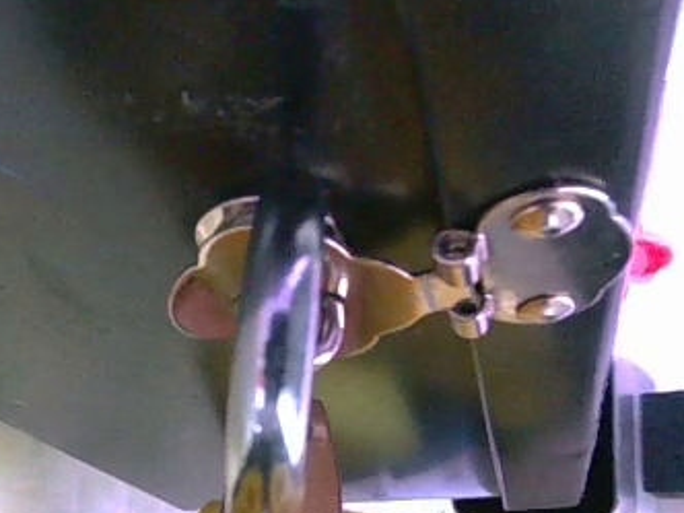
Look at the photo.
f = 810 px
1. Determine the distance from the brass hasp at 388,289 to point 415,299. I need it in millimeters. A rough figure will do. Leave out the unit.
3
2. Estimate the true distance between point 316,262 and point 483,390. I need it in millimeters. A rough figure will do. Leave out the unit.
46
3. Estimate the distance from the camera to point 483,390. I need it in millimeters. A rough figure will do. Leave out the unit.
100
4. Say the depth of point 415,299. I need it in millimeters. A rough figure will do. Leave out the unit.
73
